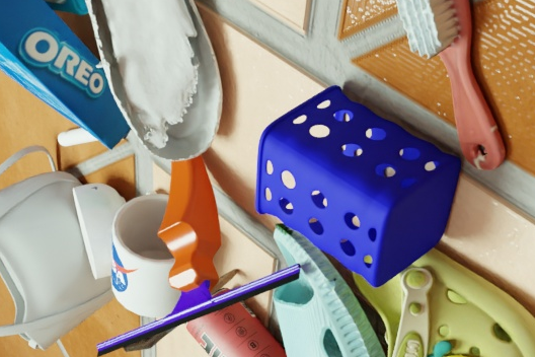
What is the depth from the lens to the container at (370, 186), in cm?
65.5
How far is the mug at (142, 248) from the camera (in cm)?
95.4
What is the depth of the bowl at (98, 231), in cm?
103.0
